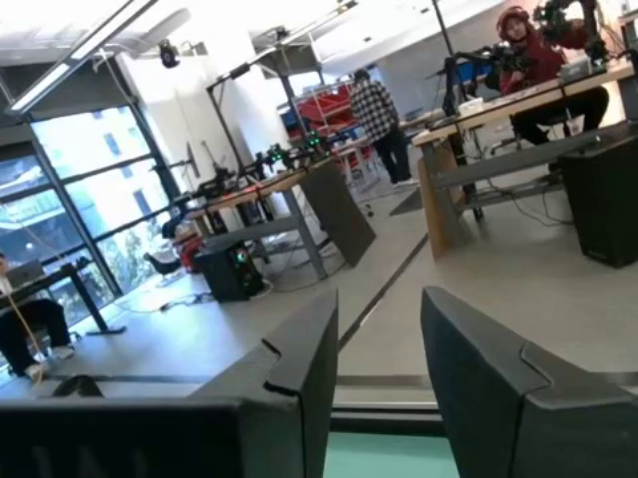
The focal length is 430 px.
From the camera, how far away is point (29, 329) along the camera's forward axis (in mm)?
3963

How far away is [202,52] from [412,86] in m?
2.50

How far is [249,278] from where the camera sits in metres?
3.77

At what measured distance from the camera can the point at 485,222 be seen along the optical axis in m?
3.27

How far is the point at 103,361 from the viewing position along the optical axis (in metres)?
3.48

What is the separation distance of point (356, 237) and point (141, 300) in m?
2.55

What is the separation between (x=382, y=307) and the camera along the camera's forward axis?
8.368ft

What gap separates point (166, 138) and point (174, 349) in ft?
9.52

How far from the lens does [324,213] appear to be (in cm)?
351.8

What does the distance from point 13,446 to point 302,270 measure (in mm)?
3729

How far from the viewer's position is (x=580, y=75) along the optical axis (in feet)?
7.53

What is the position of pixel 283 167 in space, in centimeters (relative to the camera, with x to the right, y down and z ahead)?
(-31.2, -65.0, 398.7)

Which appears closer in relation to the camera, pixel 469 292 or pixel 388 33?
pixel 469 292

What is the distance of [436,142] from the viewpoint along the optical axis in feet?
9.62

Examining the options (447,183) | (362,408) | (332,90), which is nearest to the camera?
(362,408)

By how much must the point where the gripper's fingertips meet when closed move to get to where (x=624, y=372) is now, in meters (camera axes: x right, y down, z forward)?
(1.070, 0.459, 1.339)

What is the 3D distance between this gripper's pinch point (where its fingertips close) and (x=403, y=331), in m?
2.20

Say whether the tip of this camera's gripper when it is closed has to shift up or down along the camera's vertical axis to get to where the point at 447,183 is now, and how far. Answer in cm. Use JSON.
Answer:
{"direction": "up", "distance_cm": 38.6}

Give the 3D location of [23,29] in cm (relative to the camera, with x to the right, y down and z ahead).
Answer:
(-277.1, -197.1, 424.8)

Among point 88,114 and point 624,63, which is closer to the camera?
point 624,63

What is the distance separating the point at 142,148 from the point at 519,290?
15.320 ft

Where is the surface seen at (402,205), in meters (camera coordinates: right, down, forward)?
(0.884, -0.357, 4.505)

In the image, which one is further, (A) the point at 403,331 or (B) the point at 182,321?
(B) the point at 182,321

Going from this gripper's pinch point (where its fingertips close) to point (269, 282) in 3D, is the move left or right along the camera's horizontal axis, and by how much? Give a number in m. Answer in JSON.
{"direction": "left", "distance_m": 0.441}

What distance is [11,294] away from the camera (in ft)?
12.59

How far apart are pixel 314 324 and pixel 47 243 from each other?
17.515 ft

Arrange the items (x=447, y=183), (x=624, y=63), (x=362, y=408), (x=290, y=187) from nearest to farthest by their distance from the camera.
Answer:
(x=362, y=408) < (x=624, y=63) < (x=447, y=183) < (x=290, y=187)
